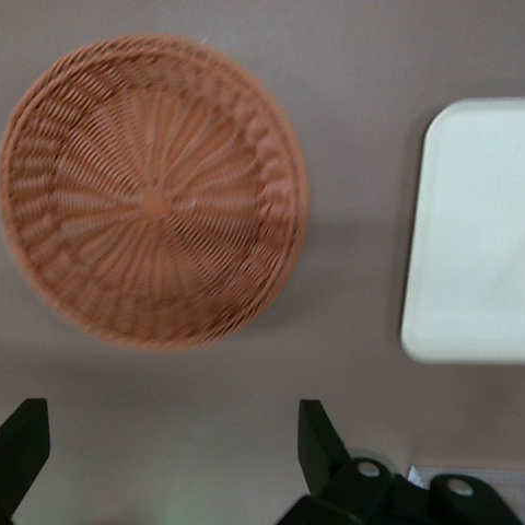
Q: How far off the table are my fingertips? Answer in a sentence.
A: The fingertips are 30.4 cm off the table.
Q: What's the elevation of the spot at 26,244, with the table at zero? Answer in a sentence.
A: The spot at 26,244 is 4.8 cm above the table.
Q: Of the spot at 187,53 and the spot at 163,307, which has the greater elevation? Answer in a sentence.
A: Of the spot at 187,53 and the spot at 163,307, the spot at 187,53 is higher.
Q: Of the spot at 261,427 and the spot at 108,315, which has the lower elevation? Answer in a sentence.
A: The one that's lower is the spot at 261,427.
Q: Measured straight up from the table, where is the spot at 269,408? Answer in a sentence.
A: The spot at 269,408 is 0.0 cm above the table.
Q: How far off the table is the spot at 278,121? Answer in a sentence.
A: Relative to the table, the height of the spot at 278,121 is 6.0 cm.
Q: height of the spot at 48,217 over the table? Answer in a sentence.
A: The spot at 48,217 is 2.0 cm above the table.
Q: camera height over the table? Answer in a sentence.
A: The lens's height over the table is 44.3 cm.
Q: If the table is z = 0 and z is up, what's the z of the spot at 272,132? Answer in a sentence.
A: Relative to the table, the height of the spot at 272,132 is 5.7 cm.
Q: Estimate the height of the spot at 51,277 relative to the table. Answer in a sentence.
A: Relative to the table, the height of the spot at 51,277 is 4.2 cm.
